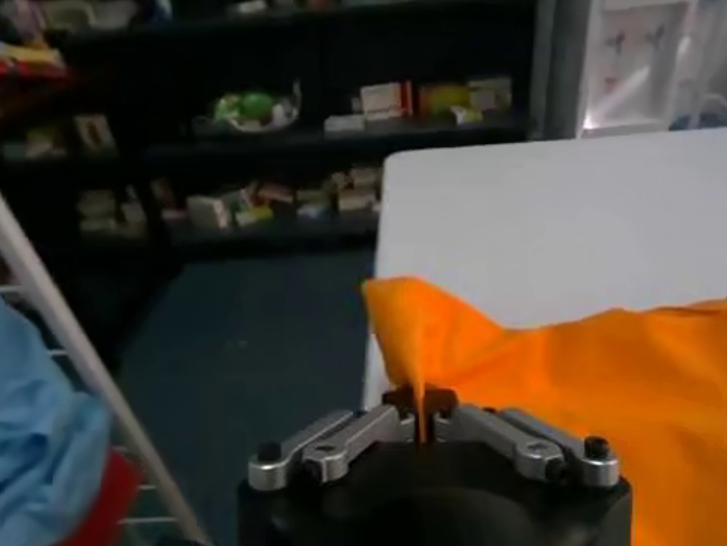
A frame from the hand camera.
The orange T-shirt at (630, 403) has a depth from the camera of twenty-seven centimetres.
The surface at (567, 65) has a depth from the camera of one hundred forty-eight centimetres.
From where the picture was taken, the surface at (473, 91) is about one hundred sixty-eight centimetres away.
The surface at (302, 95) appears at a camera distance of one hundred eighty-one centimetres.
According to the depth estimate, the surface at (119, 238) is one hundred ninety-four centimetres from the camera.
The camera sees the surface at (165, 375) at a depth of one hundred fifty-one centimetres.
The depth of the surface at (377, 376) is thirty-three centimetres.
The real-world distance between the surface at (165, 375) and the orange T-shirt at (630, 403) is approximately one hundred forty-six centimetres.
